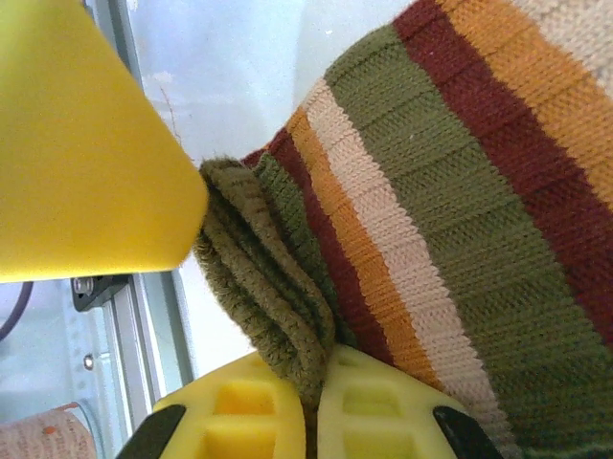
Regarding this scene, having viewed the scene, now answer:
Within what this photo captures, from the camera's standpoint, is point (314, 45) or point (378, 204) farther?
point (314, 45)

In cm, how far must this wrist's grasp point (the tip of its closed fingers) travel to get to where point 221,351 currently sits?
5.5

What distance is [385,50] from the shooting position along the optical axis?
77 millimetres

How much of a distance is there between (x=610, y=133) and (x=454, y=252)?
29 millimetres

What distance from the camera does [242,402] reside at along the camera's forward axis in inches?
2.87

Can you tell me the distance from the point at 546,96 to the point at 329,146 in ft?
0.137

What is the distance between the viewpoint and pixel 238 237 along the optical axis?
0.264ft

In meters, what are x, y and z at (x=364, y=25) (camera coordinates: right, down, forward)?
(0.015, -0.051, 0.093)

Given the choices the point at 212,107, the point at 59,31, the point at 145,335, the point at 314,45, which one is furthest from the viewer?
the point at 145,335

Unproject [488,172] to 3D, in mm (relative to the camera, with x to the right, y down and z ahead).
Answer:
(33, -10, 66)

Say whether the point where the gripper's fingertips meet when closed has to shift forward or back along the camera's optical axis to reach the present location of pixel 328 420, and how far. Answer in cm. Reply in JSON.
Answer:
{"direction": "back", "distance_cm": 3.4}

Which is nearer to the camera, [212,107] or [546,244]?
[546,244]

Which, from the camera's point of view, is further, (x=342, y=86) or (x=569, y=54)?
(x=342, y=86)

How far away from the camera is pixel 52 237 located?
0.040 metres

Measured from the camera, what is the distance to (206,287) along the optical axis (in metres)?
0.144

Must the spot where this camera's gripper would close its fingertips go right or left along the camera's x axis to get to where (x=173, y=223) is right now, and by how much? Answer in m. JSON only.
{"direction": "left", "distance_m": 0.020}

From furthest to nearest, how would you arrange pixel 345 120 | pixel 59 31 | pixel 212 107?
pixel 212 107 > pixel 345 120 > pixel 59 31

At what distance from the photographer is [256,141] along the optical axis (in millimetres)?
123

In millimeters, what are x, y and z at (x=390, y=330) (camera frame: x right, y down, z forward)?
(17, 20, 75)

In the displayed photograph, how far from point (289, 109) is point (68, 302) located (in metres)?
0.237

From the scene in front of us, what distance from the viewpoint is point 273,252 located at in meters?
0.081

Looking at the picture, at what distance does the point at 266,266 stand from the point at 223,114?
7.9 centimetres

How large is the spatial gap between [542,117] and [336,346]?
0.203 feet

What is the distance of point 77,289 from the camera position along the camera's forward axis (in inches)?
8.93

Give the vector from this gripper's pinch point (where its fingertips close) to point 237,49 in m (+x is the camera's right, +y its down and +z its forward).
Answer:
(-0.025, -0.097, 0.037)

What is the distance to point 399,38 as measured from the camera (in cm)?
7.6

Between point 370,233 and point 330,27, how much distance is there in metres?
0.061
